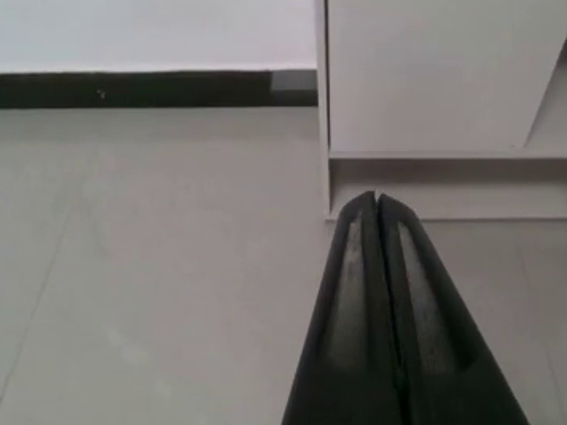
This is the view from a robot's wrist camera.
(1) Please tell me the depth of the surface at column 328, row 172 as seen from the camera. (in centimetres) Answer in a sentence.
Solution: Judging by eye, the surface at column 328, row 172 is 70.0cm from the camera.
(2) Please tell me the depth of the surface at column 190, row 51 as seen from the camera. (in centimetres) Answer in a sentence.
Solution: Judging by eye, the surface at column 190, row 51 is 88.4cm from the camera.
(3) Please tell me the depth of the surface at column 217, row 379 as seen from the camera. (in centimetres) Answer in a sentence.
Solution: Judging by eye, the surface at column 217, row 379 is 64.0cm from the camera.
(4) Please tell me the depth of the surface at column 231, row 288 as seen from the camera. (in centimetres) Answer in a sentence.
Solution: Judging by eye, the surface at column 231, row 288 is 72.1cm from the camera.
